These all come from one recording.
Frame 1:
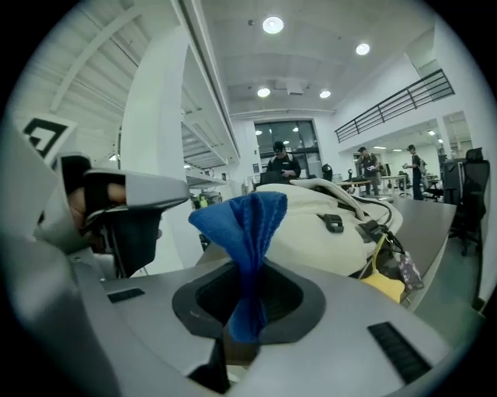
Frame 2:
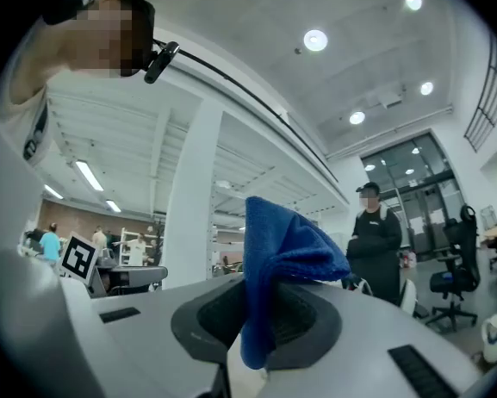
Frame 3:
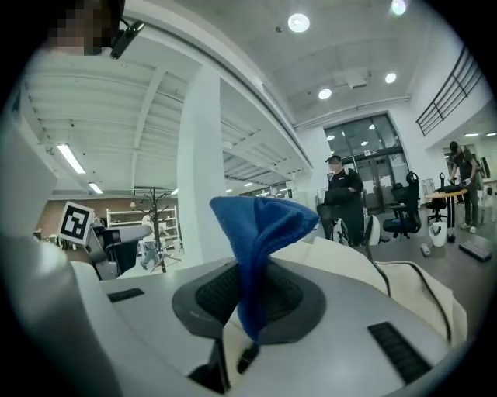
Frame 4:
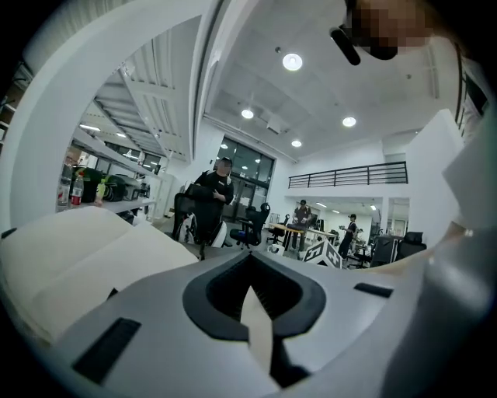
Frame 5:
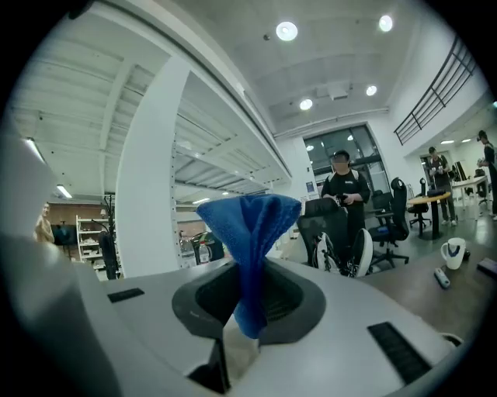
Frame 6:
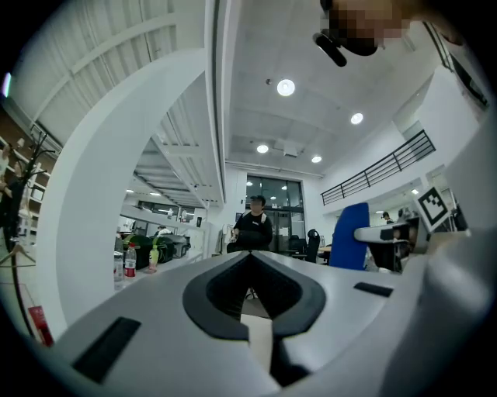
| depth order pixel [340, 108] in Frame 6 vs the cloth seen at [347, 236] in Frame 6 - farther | pixel [340, 108] in Frame 6 |
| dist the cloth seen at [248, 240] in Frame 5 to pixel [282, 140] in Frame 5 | 6.60 m |
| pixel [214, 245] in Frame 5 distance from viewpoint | 0.97 m |
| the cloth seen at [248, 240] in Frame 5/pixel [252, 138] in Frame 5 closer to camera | the cloth seen at [248, 240] in Frame 5 |
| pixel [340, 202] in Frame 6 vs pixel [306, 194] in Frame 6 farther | pixel [306, 194] in Frame 6 |
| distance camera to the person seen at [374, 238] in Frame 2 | 0.77 m |
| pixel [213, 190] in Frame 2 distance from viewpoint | 0.90 m |
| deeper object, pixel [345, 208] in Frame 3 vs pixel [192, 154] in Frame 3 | pixel [345, 208] in Frame 3 |
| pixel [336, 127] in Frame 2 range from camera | 4.59 m |
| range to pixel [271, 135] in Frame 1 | 5.96 m |
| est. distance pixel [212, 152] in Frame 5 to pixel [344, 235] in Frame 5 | 2.59 m |
